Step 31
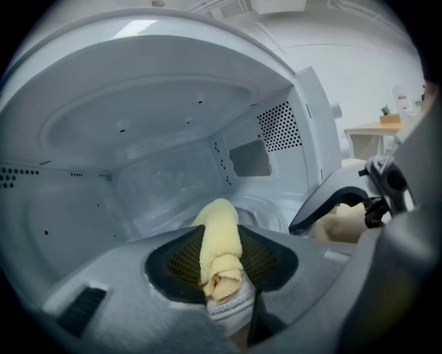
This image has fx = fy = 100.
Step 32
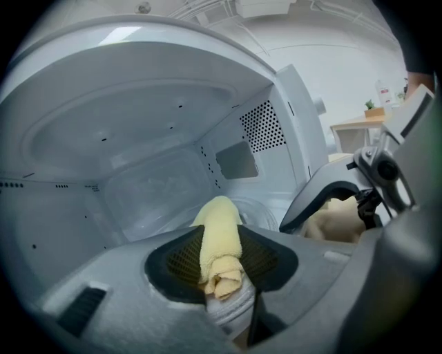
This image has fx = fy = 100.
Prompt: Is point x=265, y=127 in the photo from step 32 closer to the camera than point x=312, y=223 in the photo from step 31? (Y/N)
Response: N

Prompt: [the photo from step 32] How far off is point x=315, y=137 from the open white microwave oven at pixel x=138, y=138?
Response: ~29.3 cm

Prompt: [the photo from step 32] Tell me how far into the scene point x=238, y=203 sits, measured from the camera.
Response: ~22.3 cm

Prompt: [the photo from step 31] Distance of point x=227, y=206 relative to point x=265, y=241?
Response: ~5.2 cm

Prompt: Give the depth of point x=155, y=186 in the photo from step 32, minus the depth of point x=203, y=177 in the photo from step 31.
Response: -7.1 cm

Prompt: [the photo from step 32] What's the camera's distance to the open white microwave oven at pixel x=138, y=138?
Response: ~15.0 cm

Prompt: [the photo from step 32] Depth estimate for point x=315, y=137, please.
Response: ~12.4 cm

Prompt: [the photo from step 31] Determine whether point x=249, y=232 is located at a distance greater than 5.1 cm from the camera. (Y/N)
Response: Y

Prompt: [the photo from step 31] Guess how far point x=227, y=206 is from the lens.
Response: ~10.7 cm

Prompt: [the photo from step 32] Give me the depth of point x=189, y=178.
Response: ~30.6 cm

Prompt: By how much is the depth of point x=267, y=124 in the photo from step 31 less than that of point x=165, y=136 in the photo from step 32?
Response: 4.1 cm

